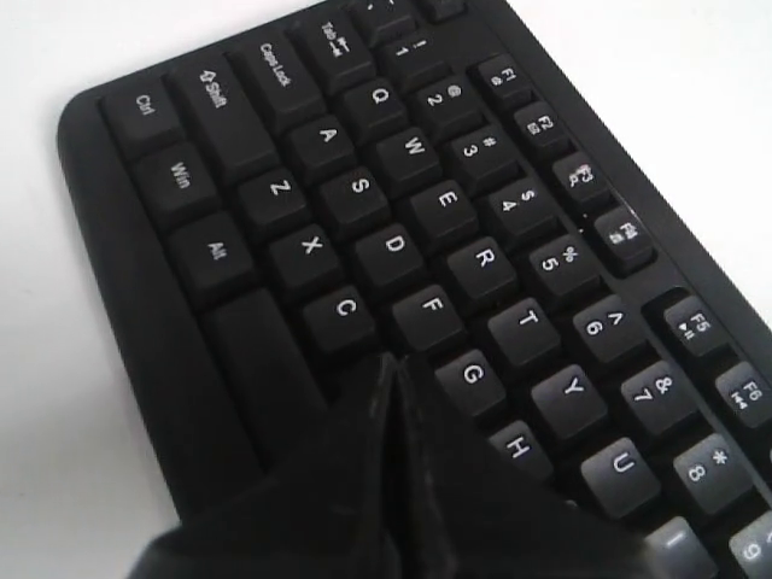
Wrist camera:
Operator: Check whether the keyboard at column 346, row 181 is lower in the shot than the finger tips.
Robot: No
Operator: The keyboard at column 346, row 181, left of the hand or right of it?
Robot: Left
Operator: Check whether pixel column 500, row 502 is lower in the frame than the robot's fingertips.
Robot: Yes
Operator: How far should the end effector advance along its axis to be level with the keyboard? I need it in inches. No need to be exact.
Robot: About 2 in
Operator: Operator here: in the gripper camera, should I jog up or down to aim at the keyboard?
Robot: Up
